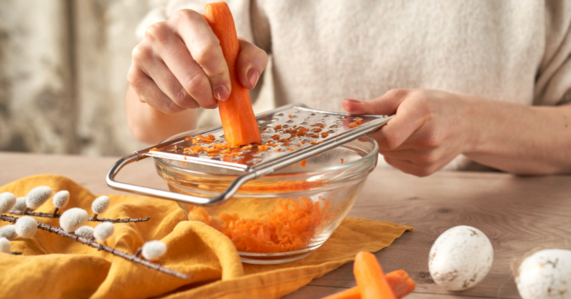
Say the depth of the carrot pile at 270,225. Use inches.
=> 17.8
Say the depth of the white egg at 460,258. Use inches.
=> 16.1
Say the depth of the grater handle. Use inches.
=> 15.2
Say the depth of the clear glass bowl at 278,201. Use inches.
=> 17.4
Say the depth of the metal grater at 256,155. Use inches.
=> 17.1
How long is the carrot pile at 270,225, measured along its longest visible side? Use inches.
=> 4.3
The white egg at 460,258 width? Use inches.
=> 1.7
How long is the grater handle at its longest point? Use inches.
=> 3.9
